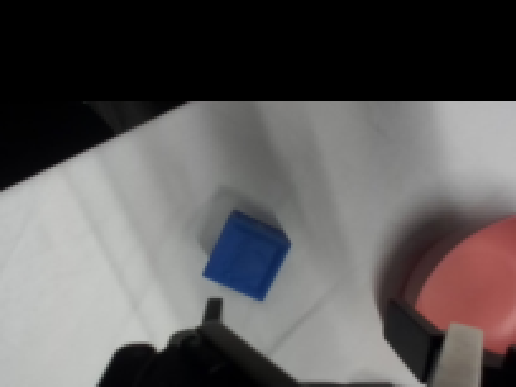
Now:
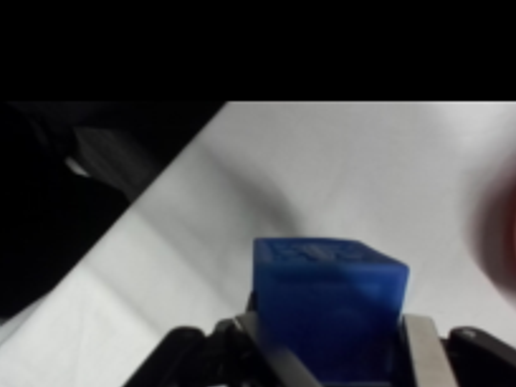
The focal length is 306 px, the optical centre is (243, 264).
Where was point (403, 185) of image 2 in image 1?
[340, 214]
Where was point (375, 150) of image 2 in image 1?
[328, 177]
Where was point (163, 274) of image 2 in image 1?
[115, 213]
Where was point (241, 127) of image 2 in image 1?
[228, 113]
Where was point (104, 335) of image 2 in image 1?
[41, 248]
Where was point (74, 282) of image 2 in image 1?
[29, 189]
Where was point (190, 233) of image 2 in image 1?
[152, 186]
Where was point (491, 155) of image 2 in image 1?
[412, 217]
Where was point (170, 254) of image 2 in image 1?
[128, 197]
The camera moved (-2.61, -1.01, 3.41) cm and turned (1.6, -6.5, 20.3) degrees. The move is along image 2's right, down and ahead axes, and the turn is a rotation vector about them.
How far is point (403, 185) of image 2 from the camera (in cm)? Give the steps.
In image 1: (340, 214)
Lens distortion: small
With the camera's turn undone = (340, 214) rotated by (-1.6, 6.5, -20.3) degrees = (355, 183)
Shift in x = 355 - 403 = -48 px
Pixels from centre = 355 - 243 = 112 px
Depth = (focal length × move right - pixels from centre × move ahead) / shift = (306 × (-2.61) - 112 × 3.41) / (-48) = (-798.66 - 381.92) / (-48) = -1180.58 / (-48) = 24.6 cm
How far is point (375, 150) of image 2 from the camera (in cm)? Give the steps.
In image 1: (328, 177)
Lens distortion: small
With the camera's turn undone = (328, 177) rotated by (-1.6, 6.5, -20.3) degrees = (330, 153)
Shift in x = 330 - 375 = -45 px
Pixels from centre = 330 - 243 = 87 px
Depth = (focal length × move right - pixels from centre × move ahead) / shift = (306 × (-2.61) - 87 × 3.41) / (-45) = (-798.66 - 296.67) / (-45) = -1095.33 / (-45) = 24.3 cm
